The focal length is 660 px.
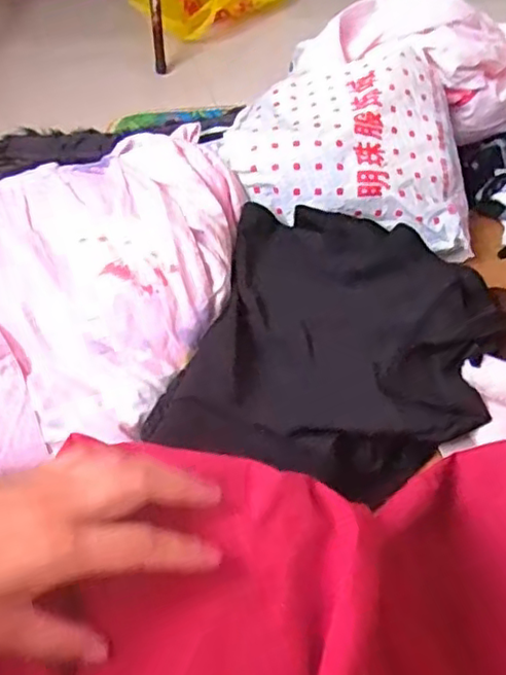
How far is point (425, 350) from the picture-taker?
689mm

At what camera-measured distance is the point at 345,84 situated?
33.39 inches

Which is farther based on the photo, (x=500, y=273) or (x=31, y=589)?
(x=500, y=273)

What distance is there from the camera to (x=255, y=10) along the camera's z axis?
128.2 cm

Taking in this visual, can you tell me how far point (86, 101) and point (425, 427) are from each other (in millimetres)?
1042

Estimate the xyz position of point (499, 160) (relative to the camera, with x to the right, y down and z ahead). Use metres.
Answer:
(0.355, -0.257, 0.955)

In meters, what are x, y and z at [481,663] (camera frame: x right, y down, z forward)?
(0.180, 0.257, 0.528)

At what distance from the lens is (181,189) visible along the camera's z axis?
2.488ft

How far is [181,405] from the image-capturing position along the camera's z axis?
1.919 ft

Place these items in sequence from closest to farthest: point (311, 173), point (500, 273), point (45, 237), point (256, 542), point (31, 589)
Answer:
1. point (31, 589)
2. point (256, 542)
3. point (45, 237)
4. point (311, 173)
5. point (500, 273)

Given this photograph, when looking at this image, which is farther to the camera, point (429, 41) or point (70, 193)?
point (429, 41)

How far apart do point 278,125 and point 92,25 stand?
2.073ft

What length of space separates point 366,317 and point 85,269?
1.008 ft

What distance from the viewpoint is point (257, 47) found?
1.357 metres

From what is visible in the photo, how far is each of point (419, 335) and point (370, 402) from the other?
0.097 meters

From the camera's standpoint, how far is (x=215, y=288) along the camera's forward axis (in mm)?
704

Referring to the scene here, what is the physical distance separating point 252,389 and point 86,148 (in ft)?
1.614

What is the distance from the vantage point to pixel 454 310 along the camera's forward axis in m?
0.712

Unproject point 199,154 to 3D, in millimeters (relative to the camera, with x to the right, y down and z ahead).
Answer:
(-66, -223, 794)

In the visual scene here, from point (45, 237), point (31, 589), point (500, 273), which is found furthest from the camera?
point (500, 273)

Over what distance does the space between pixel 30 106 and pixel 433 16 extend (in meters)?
0.795

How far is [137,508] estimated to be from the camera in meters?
0.319

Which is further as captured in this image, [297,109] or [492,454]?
[297,109]
